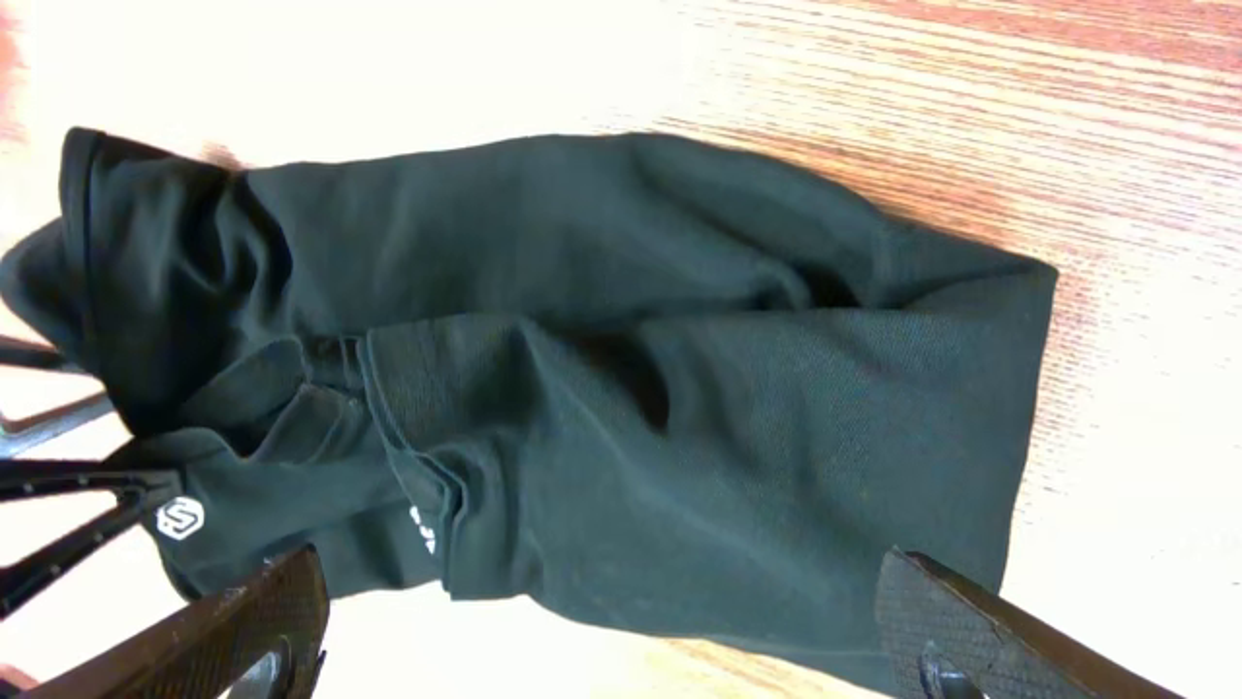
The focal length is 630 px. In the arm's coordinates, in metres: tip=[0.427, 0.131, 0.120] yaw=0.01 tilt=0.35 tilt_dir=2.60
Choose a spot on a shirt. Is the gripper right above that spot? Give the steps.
Shirt: pixel (641, 391)
Going straight down, the gripper lands at: (719, 379)
Gap right in the picture: about -0.024 m
Gap up in the picture: about -0.005 m
Picture right, in the arm's axes = (cos(yaw), sin(yaw)) = (cos(0.01), sin(0.01)) = (1.000, 0.010)
Picture up, in the arm's axes = (-sin(yaw), cos(yaw)) = (-0.010, 1.000)
Move = gap right * picture right + gap up * picture up = -0.024 * (1.000, 0.010) + (-0.005) * (-0.010, 1.000) = (-0.024, -0.005) m
Target = tip + move = (0.427, 0.131) + (-0.024, -0.005) = (0.403, 0.126) m
Distance to move = sqrt((-0.024)^2 + (-0.005)^2) = 0.025 m
Lined up (within 0.02 m)? 0.025 >= 0.02, so no
